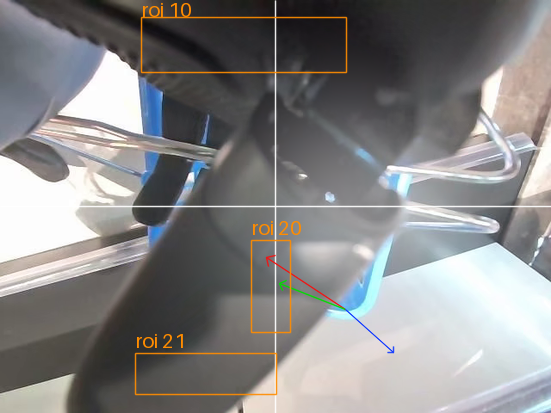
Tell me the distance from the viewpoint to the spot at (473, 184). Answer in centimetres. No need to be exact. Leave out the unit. 58
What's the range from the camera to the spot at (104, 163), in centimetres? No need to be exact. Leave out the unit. 50
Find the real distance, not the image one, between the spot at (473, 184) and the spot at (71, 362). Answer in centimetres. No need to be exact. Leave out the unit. 101
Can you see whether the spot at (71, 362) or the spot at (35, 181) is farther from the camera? spot at (71, 362)
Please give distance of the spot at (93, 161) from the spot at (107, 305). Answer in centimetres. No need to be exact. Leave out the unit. 29
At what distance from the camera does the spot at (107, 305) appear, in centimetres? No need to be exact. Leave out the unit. 54
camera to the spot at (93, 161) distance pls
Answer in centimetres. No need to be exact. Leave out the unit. 49
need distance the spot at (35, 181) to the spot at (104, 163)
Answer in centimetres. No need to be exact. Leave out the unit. 13
